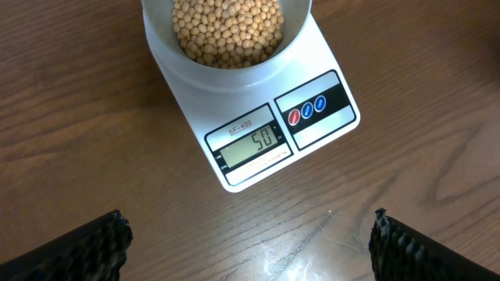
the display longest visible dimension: 5 centimetres
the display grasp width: 2 centimetres
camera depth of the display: 24 centimetres
